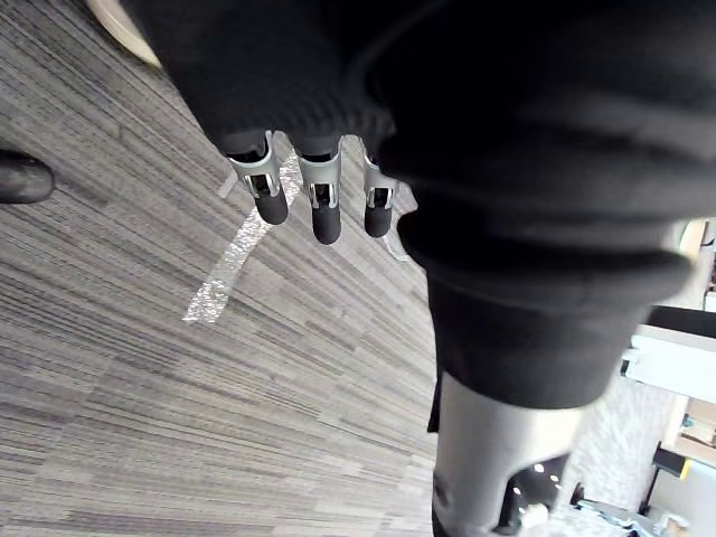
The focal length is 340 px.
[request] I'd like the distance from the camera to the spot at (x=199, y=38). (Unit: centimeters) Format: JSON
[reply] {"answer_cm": 6.2}
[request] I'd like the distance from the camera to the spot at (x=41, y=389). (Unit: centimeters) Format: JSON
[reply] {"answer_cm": 47.6}
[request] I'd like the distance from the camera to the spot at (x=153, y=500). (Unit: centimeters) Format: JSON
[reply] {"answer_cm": 61.6}
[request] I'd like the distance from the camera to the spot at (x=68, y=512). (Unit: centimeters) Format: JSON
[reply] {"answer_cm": 53.3}
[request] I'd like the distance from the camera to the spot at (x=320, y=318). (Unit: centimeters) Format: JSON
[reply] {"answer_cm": 76.0}
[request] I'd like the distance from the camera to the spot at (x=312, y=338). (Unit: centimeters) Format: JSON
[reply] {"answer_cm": 75.8}
